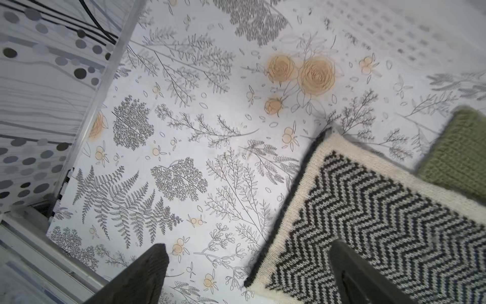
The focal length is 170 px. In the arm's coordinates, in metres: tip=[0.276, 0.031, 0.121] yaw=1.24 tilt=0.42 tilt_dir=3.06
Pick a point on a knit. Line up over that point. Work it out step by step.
Knit: at (410, 225)
Where the gripper would land: (255, 191)
Error right in the image: about 0.169 m
Error up in the image: about -0.030 m
Image right, in the arm's axes = (cos(yaw), sin(yaw)) = (cos(1.24), sin(1.24)) = (0.325, 0.946)
Image up, in the arm's axes = (-sin(yaw), cos(yaw)) = (-0.946, 0.325)
Move = error right * image right + error up * image up = 0.169 * (0.325, 0.946) + (-0.030) * (-0.946, 0.325) = (0.083, 0.150) m
Goal = tip + move = (0.276, 0.031) + (0.083, 0.150) = (0.359, 0.181) m
Length of the move = sqrt(0.083^2 + 0.150^2) = 0.171 m
Already lined up (within 0.02 m)? 0.171 >= 0.02, so no
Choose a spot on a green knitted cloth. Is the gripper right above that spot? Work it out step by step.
Green knitted cloth: at (448, 174)
Where the gripper would land: (255, 191)
Error right in the image: about 0.199 m
Error up in the image: about 0.023 m
Image right, in the arm's axes = (cos(yaw), sin(yaw)) = (cos(1.24), sin(1.24)) = (0.325, 0.946)
Image up, in the arm's axes = (-sin(yaw), cos(yaw)) = (-0.946, 0.325)
Move = error right * image right + error up * image up = 0.199 * (0.325, 0.946) + 0.023 * (-0.946, 0.325) = (0.043, 0.196) m
Goal = tip + move = (0.276, 0.031) + (0.043, 0.196) = (0.319, 0.227) m
Length of the move = sqrt(0.043^2 + 0.196^2) = 0.201 m
Lined up (within 0.02 m)? 0.201 >= 0.02, so no
